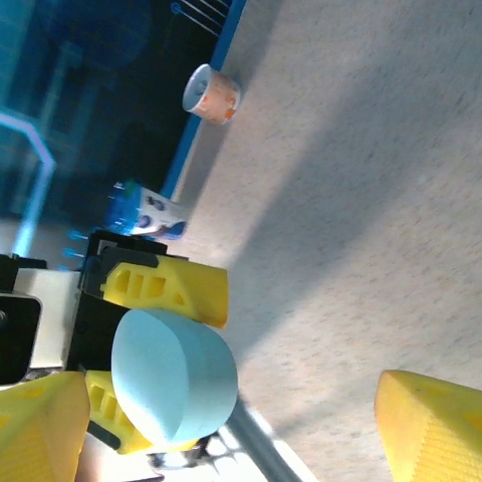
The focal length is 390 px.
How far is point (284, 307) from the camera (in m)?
0.432
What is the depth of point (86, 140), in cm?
69.4
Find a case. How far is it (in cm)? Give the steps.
Location: (175, 377)
Edges: (175, 314), (175, 446)
Size in the image = 446 - 314 = 132 px
Actual size ≈ 4.3 cm
Distance = focal length × actual size / size in the image = 390 × 4.3 / 132 = 12.7 cm
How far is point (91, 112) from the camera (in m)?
0.683
